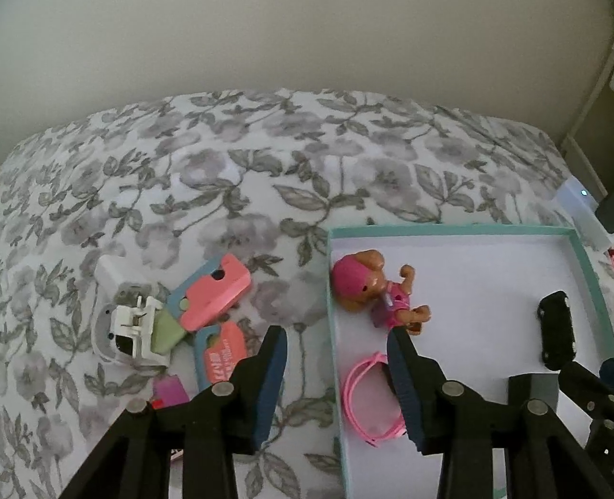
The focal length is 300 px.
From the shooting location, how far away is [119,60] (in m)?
0.39

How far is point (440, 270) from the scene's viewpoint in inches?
9.60

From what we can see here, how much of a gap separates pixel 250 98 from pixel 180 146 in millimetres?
136

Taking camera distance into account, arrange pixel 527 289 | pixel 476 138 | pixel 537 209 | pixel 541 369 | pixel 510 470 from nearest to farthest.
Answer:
pixel 510 470
pixel 541 369
pixel 527 289
pixel 537 209
pixel 476 138

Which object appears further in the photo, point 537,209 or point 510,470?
point 537,209

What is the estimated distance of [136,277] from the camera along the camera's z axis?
0.752ft

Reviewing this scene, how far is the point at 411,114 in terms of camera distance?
1.241ft

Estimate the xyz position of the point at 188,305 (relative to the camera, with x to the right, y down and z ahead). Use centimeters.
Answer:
(-9.3, 4.2, 21.4)

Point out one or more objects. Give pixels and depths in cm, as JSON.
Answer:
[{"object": "coral case", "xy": [214, 296], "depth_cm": 21.8}, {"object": "pink wristband", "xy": [374, 404], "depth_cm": 18.9}, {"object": "coral card pack", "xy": [224, 354], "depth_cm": 19.5}, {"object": "black toy car", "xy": [556, 330], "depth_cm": 18.6}, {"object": "white clip-like gadget", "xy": [130, 323], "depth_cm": 18.5}]

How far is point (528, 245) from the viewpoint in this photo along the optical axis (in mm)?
255

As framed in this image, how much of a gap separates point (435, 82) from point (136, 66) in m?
0.54

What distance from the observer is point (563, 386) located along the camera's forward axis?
0.364 feet

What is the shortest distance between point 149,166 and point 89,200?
0.326 feet

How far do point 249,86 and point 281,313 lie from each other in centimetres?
40.2

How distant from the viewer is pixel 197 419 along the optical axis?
0.07 metres

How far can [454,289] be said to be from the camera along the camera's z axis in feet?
0.77

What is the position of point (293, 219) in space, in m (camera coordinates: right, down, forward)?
(-0.013, -0.028, 0.278)

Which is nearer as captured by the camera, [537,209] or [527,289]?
[527,289]
